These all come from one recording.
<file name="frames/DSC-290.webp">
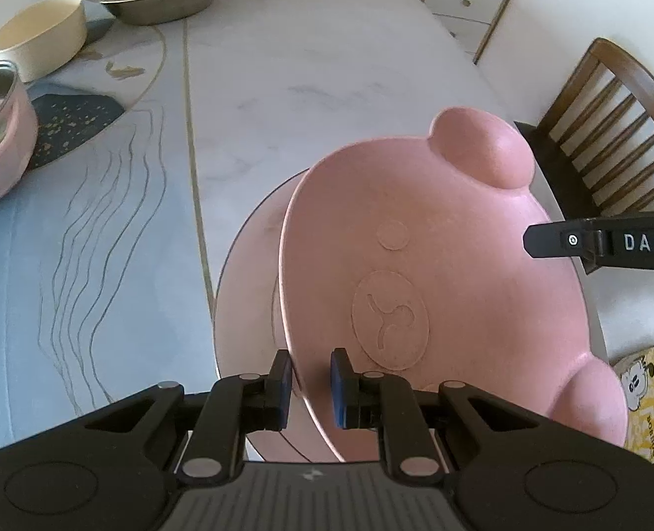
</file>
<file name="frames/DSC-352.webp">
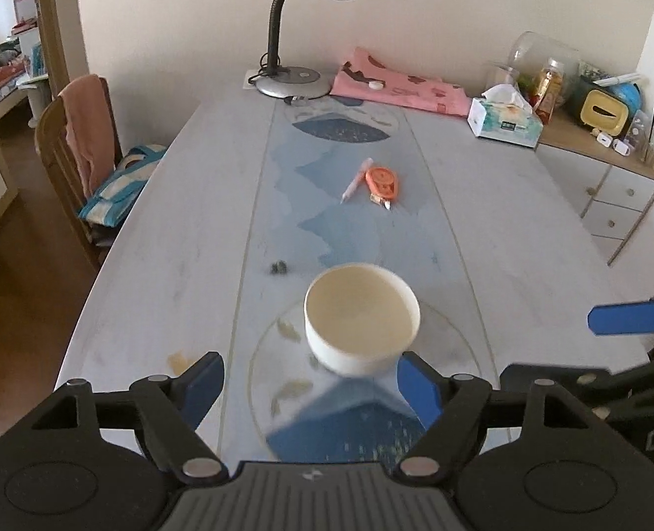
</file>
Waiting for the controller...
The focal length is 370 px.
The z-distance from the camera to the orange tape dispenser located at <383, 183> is 58.2 cm.
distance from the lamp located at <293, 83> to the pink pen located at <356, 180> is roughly 39.4 cm
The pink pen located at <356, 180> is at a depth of 58.6 cm.
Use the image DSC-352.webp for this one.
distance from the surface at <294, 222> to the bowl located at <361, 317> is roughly 19.9 cm
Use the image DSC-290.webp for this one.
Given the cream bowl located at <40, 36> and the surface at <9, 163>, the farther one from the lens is the cream bowl located at <40, 36>.
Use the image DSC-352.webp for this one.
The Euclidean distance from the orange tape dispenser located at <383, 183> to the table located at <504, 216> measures 21.9 cm.
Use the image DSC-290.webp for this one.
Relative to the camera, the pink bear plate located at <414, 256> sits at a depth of 19.5 cm.
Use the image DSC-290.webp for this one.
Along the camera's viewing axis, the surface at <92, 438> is 5.8 cm out.
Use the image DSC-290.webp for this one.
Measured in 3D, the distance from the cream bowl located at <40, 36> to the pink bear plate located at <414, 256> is 37.7 cm.
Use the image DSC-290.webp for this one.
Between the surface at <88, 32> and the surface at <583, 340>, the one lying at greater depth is the surface at <88, 32>.
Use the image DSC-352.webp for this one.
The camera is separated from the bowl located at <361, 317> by 37.9 cm.
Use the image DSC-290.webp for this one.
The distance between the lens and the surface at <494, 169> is 21.1 cm.
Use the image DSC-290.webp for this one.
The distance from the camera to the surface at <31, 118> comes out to 20.0 cm.
